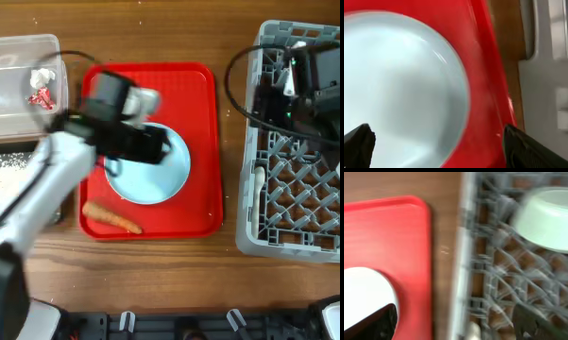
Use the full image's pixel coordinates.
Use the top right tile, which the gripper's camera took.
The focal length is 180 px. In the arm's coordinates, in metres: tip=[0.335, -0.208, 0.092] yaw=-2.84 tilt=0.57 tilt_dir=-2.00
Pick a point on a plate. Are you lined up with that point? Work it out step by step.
Plate: at (372, 86)
Going straight down, the gripper lands at: (399, 97)
Gap right in the image ≈ -0.027 m
Gap up in the image ≈ 0.013 m
Image right, in the arm's axes = (cos(yaw), sin(yaw)) = (cos(-2.84), sin(-2.84)) = (-0.955, -0.297)
Image up, in the arm's axes = (-sin(yaw), cos(yaw)) = (0.297, -0.955)
Move = gap right × image right + gap up × image up = -0.027 × (-0.955, -0.297) + 0.013 × (0.297, -0.955) = (0.030, -0.004) m
New position = tip + move = (0.335, -0.208) + (0.030, -0.004) = (0.365, -0.212) m
Distance to move = √(0.030² + (-0.004)²) = 0.030 m
Lined up (within 0.02 m)? 0.030 ≥ 0.02, so no
